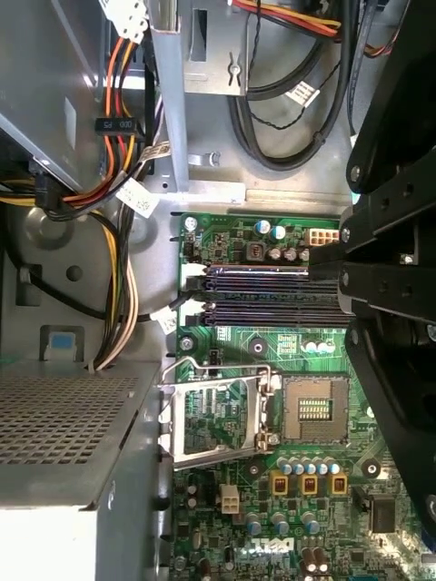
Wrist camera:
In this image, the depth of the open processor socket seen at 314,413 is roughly 8.7 in.
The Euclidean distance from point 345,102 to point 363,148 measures 6.2 in.
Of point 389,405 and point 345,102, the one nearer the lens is point 389,405.
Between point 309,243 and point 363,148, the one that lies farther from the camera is point 309,243.
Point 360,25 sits 8.5 in from the camera.
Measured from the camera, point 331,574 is 8.8 in away.
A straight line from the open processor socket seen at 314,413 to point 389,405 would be 5.6 in long.
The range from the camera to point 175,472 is 8.5 in.
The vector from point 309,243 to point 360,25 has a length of 5.4 in.
